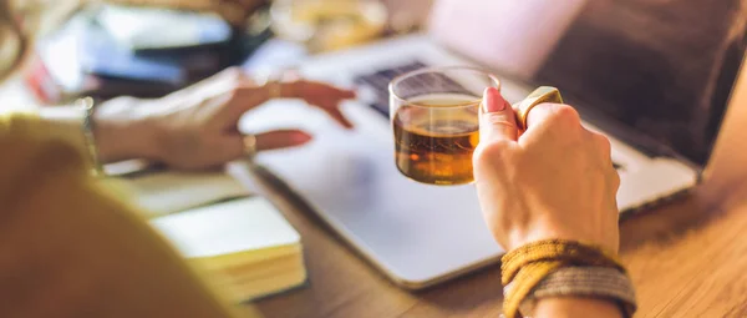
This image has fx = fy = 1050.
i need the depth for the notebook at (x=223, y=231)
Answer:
about 77.0 centimetres
